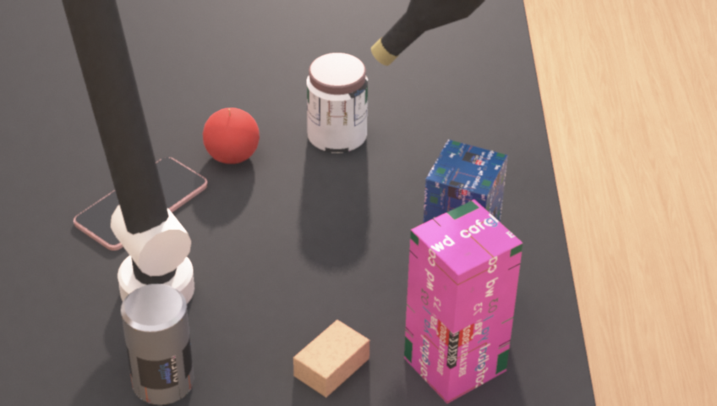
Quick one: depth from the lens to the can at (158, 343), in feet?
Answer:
That's 4.6 ft.
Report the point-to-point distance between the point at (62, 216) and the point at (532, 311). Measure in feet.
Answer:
That's roughly 1.9 ft.
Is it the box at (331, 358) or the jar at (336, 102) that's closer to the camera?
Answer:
That's the box.
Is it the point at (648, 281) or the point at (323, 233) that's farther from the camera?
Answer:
The point at (648, 281), I'd say.
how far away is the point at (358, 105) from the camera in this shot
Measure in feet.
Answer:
It's about 5.6 ft away.
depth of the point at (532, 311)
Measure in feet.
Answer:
5.1 ft from the camera.
